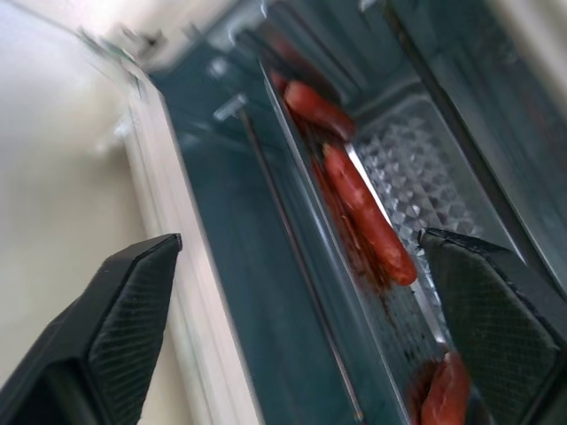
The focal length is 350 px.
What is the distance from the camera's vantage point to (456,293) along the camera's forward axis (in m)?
0.080

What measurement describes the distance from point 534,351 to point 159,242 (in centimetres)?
8.4

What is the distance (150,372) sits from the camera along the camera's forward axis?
7.9 cm

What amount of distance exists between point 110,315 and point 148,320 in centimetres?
1.6

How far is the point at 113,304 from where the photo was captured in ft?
0.210

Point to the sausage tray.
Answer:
(403, 199)

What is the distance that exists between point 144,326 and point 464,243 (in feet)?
0.248

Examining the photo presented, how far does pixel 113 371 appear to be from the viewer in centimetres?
6.2

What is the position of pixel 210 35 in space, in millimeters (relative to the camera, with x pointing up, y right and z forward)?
(109, -43, 214)

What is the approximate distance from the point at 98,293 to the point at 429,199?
379 mm

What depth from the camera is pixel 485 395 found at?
0.227 feet

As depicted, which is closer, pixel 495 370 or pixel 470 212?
pixel 495 370

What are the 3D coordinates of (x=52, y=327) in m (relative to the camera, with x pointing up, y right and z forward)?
(-0.021, -0.041, 0.062)

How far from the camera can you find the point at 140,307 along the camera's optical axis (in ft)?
0.239

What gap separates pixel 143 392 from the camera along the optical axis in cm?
7.6

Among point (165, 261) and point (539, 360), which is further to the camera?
point (165, 261)

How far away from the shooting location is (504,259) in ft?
0.238

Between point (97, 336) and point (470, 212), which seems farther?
point (470, 212)
